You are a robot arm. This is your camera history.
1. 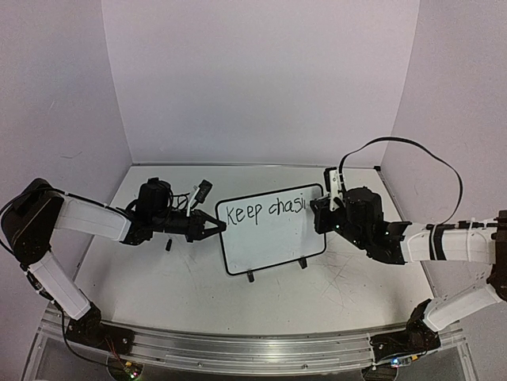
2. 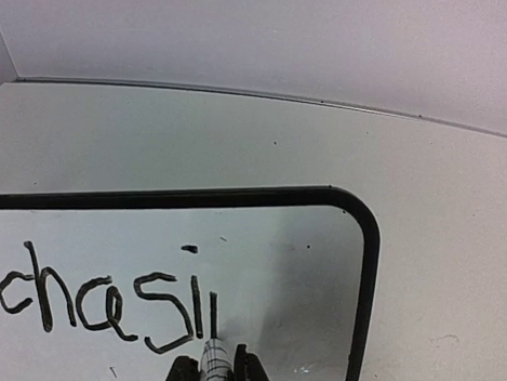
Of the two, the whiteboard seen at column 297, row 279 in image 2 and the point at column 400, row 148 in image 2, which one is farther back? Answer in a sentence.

Between the point at column 400, row 148 in image 2 and the whiteboard seen at column 297, row 279 in image 2, the one that lies farther from the camera is the point at column 400, row 148 in image 2.

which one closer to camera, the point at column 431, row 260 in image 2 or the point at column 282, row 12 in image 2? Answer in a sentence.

The point at column 431, row 260 in image 2 and the point at column 282, row 12 in image 2 differ in depth, and the closer of them is the point at column 431, row 260 in image 2.

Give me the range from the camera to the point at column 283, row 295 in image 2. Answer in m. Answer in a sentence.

From where the picture was taken, the point at column 283, row 295 in image 2 is about 0.134m away.

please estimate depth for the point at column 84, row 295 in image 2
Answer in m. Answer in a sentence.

The estimated depth of the point at column 84, row 295 in image 2 from the camera is 0.138m.

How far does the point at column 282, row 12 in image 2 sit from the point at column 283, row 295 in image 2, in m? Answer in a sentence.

The point at column 283, row 295 in image 2 and the point at column 282, row 12 in image 2 are 0.458m apart.

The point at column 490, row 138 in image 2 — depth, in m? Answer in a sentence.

The estimated depth of the point at column 490, row 138 in image 2 from the camera is 0.466m.

